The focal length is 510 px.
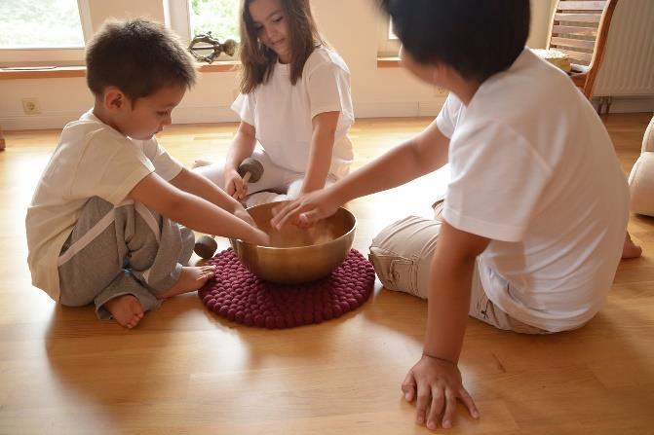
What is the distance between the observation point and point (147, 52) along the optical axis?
91 cm

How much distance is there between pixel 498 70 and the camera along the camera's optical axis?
64 centimetres

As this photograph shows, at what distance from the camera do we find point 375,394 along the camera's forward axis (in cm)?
80

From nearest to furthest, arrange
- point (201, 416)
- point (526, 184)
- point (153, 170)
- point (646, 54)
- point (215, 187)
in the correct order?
1. point (526, 184)
2. point (201, 416)
3. point (153, 170)
4. point (215, 187)
5. point (646, 54)

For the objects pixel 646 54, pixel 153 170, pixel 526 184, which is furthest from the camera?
pixel 646 54

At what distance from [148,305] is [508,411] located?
69cm

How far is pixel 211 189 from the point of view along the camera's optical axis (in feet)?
3.85

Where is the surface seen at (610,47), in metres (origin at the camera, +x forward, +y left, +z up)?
(2.63, -1.47, 0.88)

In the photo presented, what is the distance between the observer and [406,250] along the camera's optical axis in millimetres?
1041

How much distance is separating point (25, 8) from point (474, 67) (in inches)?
108

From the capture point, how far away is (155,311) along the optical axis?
3.37ft

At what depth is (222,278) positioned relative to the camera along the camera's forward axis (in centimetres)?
112

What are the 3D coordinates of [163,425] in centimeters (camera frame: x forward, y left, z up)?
(74, 24, -31)

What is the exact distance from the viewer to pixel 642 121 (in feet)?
8.61

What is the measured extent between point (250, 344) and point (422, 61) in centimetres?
58

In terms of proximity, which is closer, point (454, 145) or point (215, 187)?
point (454, 145)

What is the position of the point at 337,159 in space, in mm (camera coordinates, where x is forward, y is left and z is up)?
(1562, -33, 180)

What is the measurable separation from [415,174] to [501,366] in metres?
0.40

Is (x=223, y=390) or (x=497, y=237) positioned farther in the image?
(x=223, y=390)

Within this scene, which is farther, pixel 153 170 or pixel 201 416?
pixel 153 170

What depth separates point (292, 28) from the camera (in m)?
1.31

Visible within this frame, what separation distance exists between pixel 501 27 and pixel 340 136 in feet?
3.16

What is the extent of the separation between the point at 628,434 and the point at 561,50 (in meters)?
2.15
